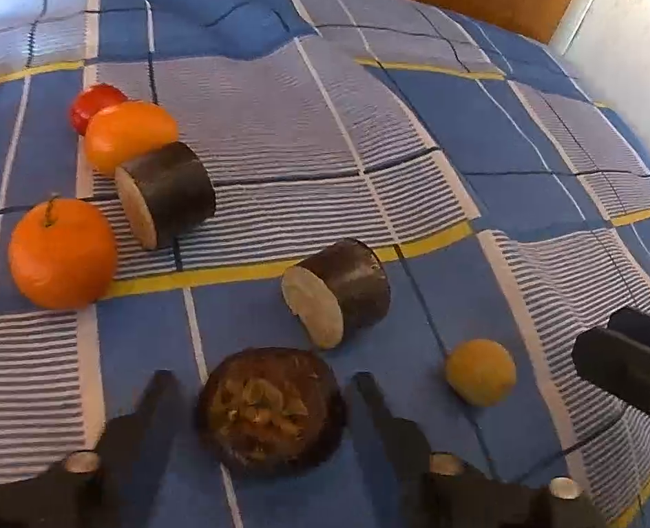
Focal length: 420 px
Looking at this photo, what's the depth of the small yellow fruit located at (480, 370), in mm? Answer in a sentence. Looking through the camera, the small yellow fruit located at (480, 370) is about 140 mm away.
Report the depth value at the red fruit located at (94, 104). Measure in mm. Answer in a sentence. The distance between the lens and the red fruit located at (94, 104) is 162 mm.
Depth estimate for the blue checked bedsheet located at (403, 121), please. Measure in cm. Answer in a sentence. Along the camera's viewing axis, the blue checked bedsheet located at (403, 121) is 21.5 cm out.
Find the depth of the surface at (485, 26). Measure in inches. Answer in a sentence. The distance between the lens and the surface at (485, 26) is 15.6 in.
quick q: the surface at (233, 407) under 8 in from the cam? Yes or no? Yes.
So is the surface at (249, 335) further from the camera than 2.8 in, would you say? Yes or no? Yes.
